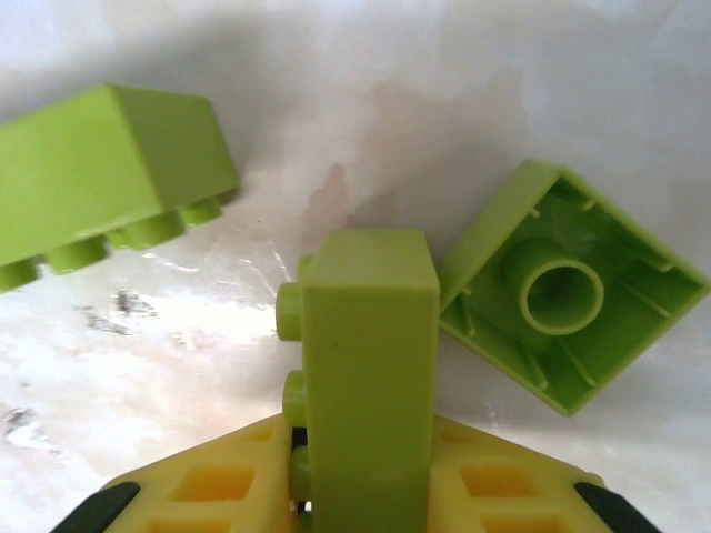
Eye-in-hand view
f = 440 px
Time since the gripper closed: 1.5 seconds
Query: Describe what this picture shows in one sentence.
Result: A gripper with yellow fingers holds a lime green toy brick above a pale surface, with two more lime green bricks lying nearby.
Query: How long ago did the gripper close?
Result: The gripper closed 1.5 seconds ago.
Query: Quick one: depth of the lime green lego located at (366,365)? Answer in millimeters. Digits only.
Result: 63
Query: What's the depth to the upturned square lime brick located at (561,300)? Answer in millimeters. Digits only.
Result: 81
Query: How far away does the long lime brick located at (100,178) sit from the point where this was shot? Answer in millimeters. Digits only.
Result: 64
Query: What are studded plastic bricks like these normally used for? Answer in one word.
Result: Building
Query: Pixel (183,24) vs pixel (27,430), which is nearer the lens?
Result: pixel (183,24)
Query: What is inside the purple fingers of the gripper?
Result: The fingers are yellow, not purple.
